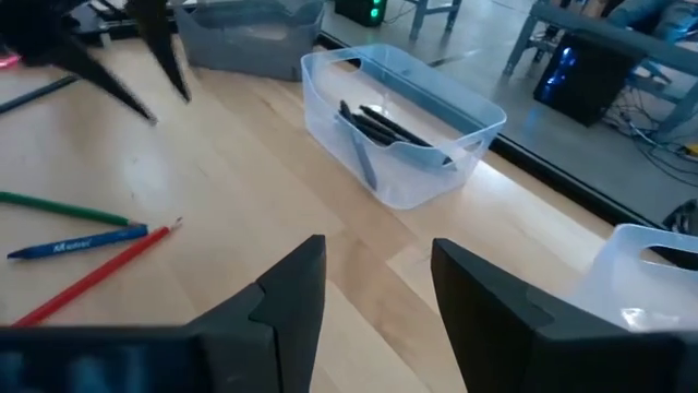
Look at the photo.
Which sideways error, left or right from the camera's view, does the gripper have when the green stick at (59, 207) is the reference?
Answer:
Right.
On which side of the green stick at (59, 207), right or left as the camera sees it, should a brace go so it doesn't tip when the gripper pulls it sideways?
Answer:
Right.
